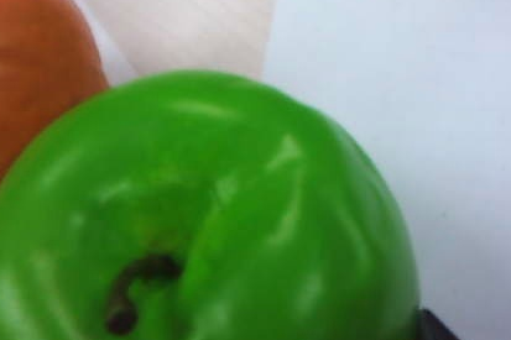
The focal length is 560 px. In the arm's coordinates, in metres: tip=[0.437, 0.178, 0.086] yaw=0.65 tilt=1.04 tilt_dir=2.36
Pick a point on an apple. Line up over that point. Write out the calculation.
Apple: pixel (188, 238)
Going straight down, the gripper lands at: (192, 318)
Offset right in the picture ~ 0.004 m
Offset up in the picture ~ 0.009 m
Picture right, in the arm's axes = (cos(yaw), sin(yaw)) = (cos(0.65), sin(0.65)) = (0.796, 0.605)
Picture up, in the arm's axes = (-sin(yaw), cos(yaw)) = (-0.605, 0.796)
Move = offset right * picture right + offset up * picture up = 0.004 * (0.796, 0.605) + 0.009 * (-0.605, 0.796) = (-0.002, 0.010) m
Goal = tip + move = (0.437, 0.178) + (-0.002, 0.010) = (0.435, 0.188) m
Distance to move = sqrt((-0.002)**2 + 0.010**2) = 0.010 m
Lined up before the move (within 0.02 m)? 0.010 < 0.02, so yes
